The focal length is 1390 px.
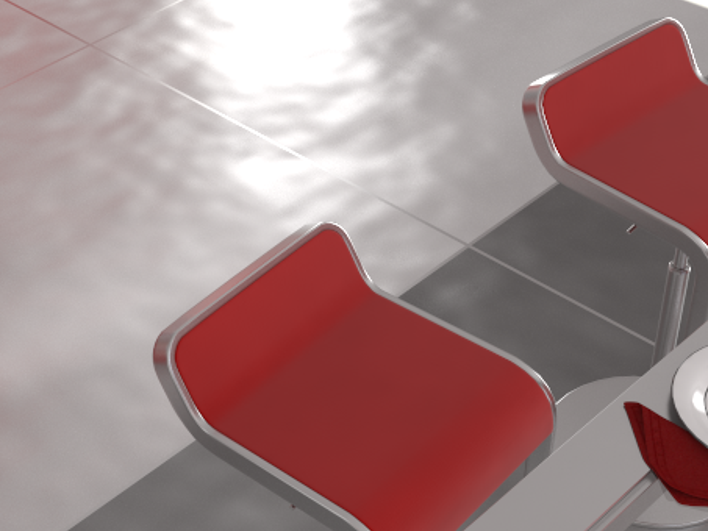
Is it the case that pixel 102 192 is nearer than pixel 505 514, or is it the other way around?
pixel 505 514

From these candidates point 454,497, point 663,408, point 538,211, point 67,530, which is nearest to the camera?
point 663,408

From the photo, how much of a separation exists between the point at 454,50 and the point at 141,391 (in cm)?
166

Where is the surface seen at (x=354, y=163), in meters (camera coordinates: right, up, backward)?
(0.00, 0.27, -3.74)

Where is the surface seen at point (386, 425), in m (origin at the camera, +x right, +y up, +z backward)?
(0.04, -0.22, -1.95)

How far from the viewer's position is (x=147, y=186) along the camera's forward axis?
12.0 feet

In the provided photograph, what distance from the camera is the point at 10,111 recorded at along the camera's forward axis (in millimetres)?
3964

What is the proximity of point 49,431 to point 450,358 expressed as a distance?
1.23 metres

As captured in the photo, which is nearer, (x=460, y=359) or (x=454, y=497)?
(x=454, y=497)

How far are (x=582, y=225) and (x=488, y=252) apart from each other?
0.85 ft

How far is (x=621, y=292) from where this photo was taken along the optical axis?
332cm

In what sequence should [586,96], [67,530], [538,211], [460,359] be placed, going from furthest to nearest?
[538,211], [67,530], [586,96], [460,359]

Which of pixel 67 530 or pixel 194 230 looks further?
pixel 194 230

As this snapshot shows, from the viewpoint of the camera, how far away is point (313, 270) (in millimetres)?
2108

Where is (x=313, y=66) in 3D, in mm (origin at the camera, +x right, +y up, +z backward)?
(-122, 594, -4140)

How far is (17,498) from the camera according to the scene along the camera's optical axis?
111 inches

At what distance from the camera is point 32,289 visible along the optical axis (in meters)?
3.33

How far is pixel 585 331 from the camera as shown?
3.22 m

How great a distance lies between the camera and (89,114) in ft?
12.9

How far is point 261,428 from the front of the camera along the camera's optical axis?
1943mm

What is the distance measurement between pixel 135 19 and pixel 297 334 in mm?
2545

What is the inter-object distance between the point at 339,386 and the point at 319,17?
100 inches

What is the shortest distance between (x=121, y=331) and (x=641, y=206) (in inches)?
53.5
